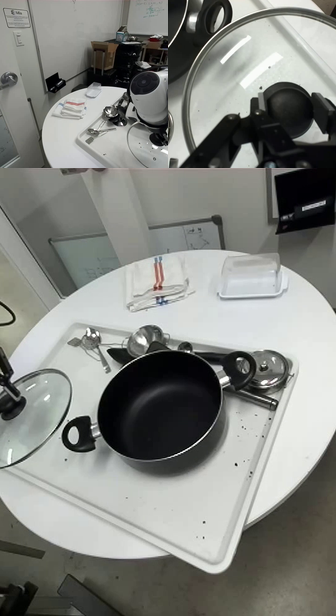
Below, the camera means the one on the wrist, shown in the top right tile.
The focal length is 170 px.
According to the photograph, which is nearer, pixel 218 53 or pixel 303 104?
pixel 303 104

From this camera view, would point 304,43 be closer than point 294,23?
Yes

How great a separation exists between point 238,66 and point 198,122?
0.432 ft

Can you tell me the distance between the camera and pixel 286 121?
0.503 ft

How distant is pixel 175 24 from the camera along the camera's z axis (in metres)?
0.383

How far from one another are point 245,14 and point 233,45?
7.3 centimetres

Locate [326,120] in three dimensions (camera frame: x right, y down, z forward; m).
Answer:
(0.059, 0.029, 0.134)

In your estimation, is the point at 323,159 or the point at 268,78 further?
the point at 268,78

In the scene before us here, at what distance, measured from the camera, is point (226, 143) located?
96 millimetres

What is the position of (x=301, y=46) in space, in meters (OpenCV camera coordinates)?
(0.092, -0.070, 0.314)

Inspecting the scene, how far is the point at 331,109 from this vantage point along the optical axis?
13.3cm

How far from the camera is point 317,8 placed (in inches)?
13.49

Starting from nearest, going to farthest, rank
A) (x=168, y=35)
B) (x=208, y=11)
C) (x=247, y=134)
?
(x=247, y=134), (x=208, y=11), (x=168, y=35)

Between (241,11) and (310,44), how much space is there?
16.1 centimetres

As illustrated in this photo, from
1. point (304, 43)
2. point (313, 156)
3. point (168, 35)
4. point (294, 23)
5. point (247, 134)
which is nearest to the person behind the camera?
point (313, 156)

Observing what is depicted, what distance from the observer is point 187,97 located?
0.211 meters

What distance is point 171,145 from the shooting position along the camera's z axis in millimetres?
334

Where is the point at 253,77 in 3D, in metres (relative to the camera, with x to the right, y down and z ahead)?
(0.004, -0.012, 0.330)

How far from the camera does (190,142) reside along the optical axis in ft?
0.659

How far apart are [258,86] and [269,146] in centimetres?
23.8

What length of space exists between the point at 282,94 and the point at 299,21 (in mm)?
236

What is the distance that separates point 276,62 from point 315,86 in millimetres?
86

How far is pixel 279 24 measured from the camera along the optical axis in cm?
33.4
